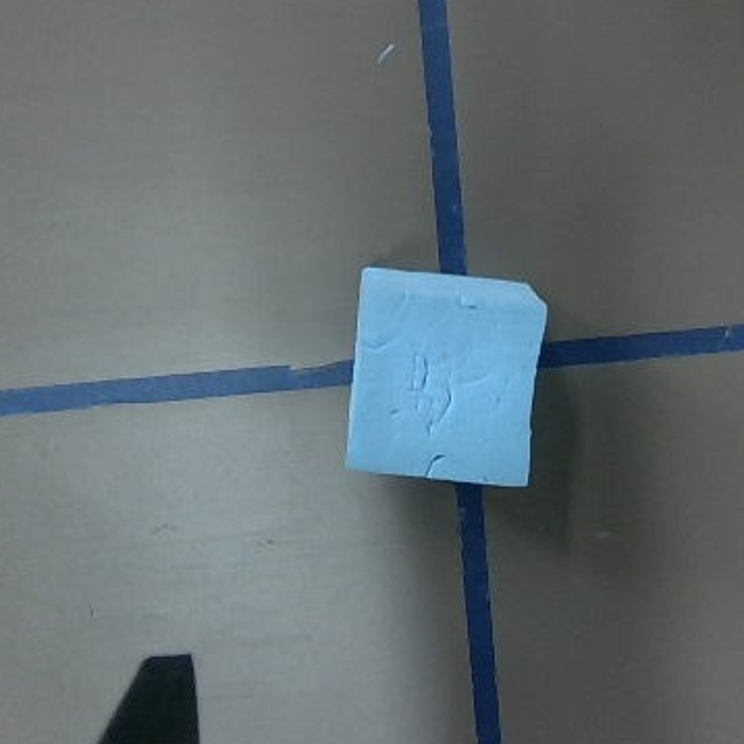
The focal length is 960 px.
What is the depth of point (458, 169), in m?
0.359
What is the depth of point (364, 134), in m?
0.356
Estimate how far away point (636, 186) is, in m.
0.360
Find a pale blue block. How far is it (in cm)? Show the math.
Location: (447, 343)
Edge pixels: (354, 368), (532, 386)
Size in the image = √((532 − 354)² + (386 − 368)²) = 179 px
Physical size ≈ 5.8 cm
Depth = focal length × physical size ÷ size in the image = 960 × 5.8 ÷ 179 = 31.1 cm
